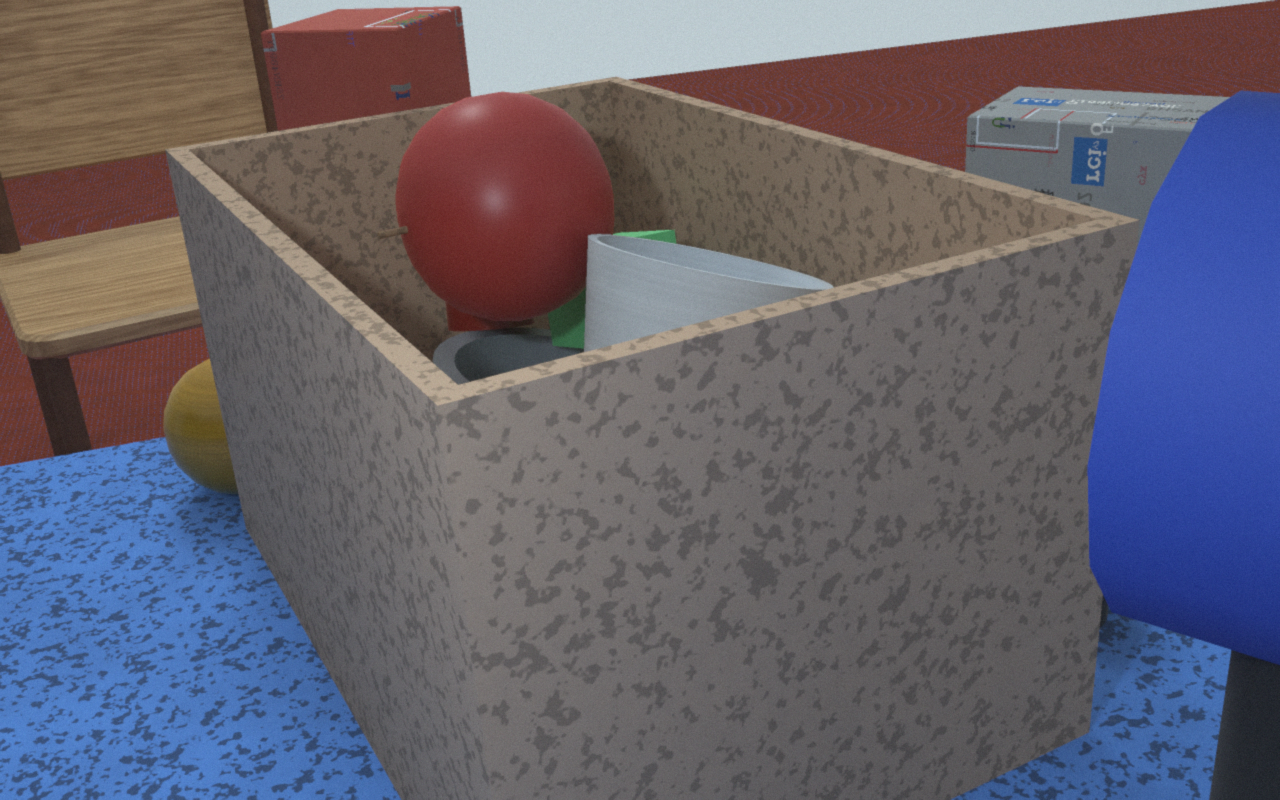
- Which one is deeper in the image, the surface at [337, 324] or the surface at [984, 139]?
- the surface at [984, 139]
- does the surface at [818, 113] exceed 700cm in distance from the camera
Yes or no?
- no
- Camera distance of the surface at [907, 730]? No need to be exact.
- 37cm
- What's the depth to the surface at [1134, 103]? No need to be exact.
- 52cm
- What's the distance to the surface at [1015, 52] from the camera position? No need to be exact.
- 515cm
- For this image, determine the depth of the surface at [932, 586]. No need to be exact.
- 36cm
